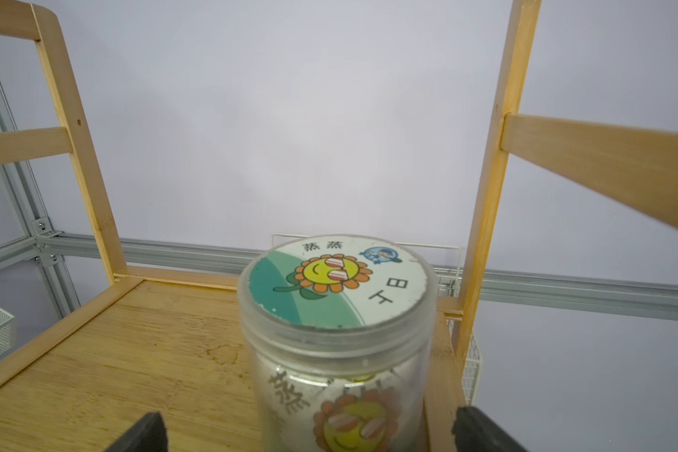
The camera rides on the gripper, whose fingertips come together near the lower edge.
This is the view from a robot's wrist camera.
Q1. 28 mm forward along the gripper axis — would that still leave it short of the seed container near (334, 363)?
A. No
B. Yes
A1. A

